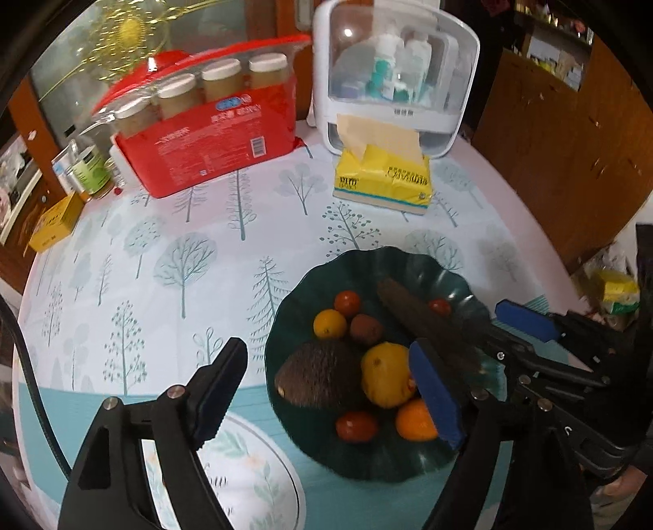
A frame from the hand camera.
The depth of the surface at <475, 185> is 37.9cm.
Of the surface at <297, 453> and the surface at <365, 140>, the one in front from the camera's view is the surface at <297, 453>.
Between the surface at <306, 377> and the surface at <189, 411>, the one that comes first in depth is the surface at <189, 411>.
Measured point to point, the surface at <475, 185> and the surface at <306, 377> are 42.7cm apart.
